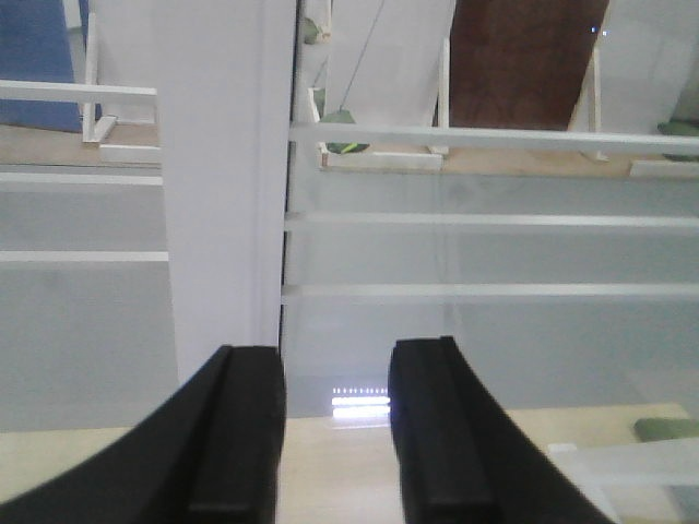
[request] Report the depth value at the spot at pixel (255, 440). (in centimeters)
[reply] 8.5 centimeters.
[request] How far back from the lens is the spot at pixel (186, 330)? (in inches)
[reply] 16.4 inches.
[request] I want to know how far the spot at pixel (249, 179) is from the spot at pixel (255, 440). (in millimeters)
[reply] 288 millimeters.
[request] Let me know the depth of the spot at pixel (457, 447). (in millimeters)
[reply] 81 millimeters.
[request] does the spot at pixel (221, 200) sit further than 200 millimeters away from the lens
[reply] Yep.
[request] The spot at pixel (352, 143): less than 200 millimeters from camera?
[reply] Nope.
